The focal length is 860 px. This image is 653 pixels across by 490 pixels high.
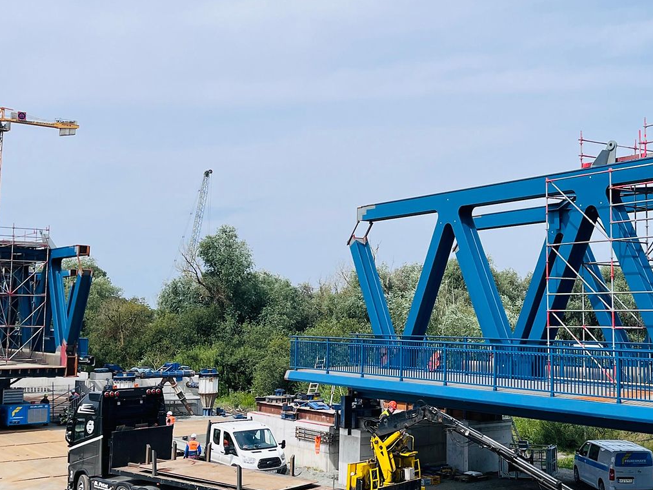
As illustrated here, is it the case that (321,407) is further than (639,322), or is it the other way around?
(639,322)

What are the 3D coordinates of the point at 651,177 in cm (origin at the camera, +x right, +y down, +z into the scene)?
(631, -130, 1620)

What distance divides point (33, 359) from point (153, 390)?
17.3 meters

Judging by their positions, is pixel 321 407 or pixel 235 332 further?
pixel 235 332

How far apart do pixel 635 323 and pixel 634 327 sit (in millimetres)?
22851

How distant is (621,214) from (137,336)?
42578 millimetres

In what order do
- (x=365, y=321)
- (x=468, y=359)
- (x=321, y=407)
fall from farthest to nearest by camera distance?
(x=365, y=321) > (x=321, y=407) > (x=468, y=359)

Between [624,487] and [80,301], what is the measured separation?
2140 cm

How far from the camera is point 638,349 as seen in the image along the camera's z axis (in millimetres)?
16099

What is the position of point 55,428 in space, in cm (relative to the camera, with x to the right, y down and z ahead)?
(-1056, 721, 3583)

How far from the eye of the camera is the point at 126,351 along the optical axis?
5480 centimetres

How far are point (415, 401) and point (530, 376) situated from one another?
473 centimetres

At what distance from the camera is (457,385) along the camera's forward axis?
61.7 ft

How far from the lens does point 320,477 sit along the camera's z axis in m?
24.3

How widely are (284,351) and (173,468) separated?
25805mm

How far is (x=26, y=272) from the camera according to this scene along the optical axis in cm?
3738

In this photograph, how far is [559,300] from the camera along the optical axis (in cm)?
2108

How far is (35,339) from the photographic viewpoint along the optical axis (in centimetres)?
3777

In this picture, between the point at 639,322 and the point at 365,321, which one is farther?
the point at 365,321

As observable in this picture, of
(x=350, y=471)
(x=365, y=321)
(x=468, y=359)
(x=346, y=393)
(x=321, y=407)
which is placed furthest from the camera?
(x=365, y=321)

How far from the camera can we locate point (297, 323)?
55.0 meters

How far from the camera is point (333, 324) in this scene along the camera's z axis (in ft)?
155

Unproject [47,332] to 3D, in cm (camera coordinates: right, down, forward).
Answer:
(-1127, 356, 3702)
